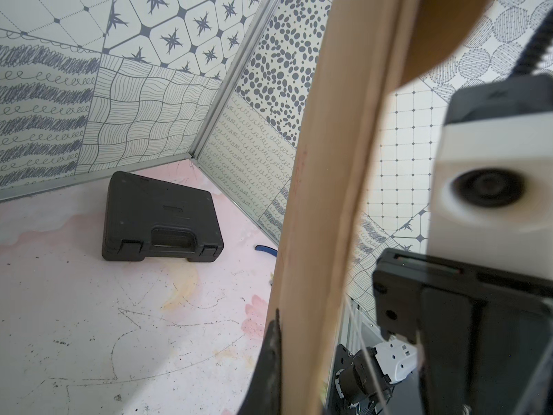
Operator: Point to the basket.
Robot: Not visible.
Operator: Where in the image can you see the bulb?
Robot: Can't see any bulb.
